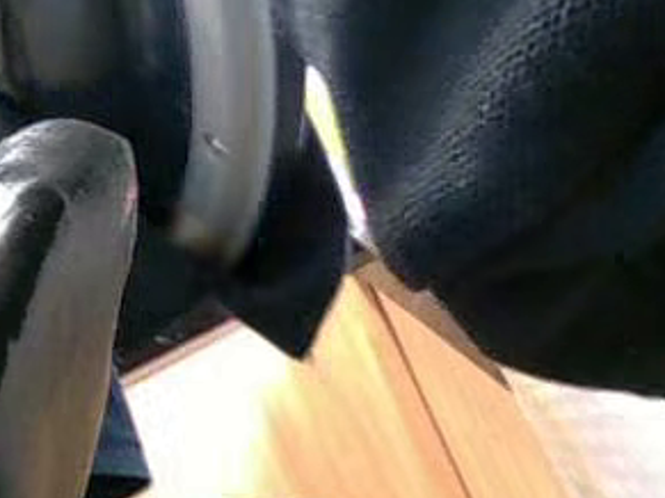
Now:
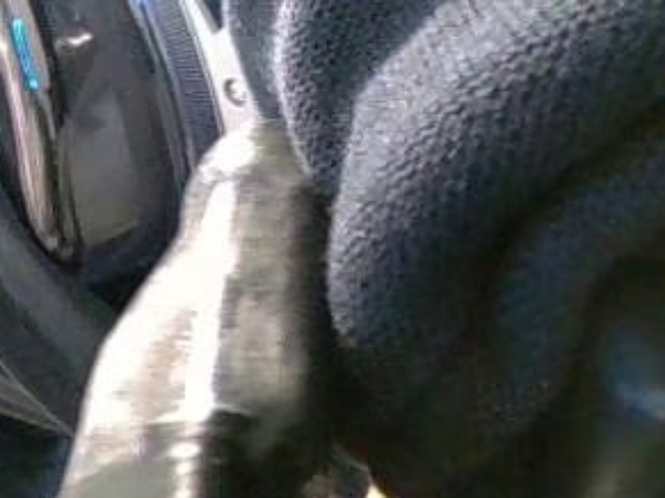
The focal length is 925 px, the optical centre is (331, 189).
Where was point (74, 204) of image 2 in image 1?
[26, 50]
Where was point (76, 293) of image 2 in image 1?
hidden
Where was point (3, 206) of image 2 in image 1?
out of view
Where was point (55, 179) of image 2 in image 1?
[8, 24]
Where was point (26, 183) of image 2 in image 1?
out of view
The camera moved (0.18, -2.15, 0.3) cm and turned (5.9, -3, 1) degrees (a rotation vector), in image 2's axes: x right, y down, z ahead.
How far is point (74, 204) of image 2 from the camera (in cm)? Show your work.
Same point in image 1: (26, 50)
Lens distortion: small
With the camera's turn undone = (26, 50) rotated by (-5.9, 3, -1) degrees = (80, 152)
Parallax in y = 152 - 204 = -52 px
Pixels from centre = 152 - 189 = -37 px
Depth = (focal length * move down - pixels from centre * move ahead) / parallax = (925 * (-2.15) - (-37) * 0.3) / (-52) = (-1988.75 - (-11.1)) / (-52) = -1977.65 / (-52) = 38.0 cm
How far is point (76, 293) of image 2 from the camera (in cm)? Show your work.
Same point in image 1: hidden, so can't triangulate
Depth by eye ~ 38.7 cm
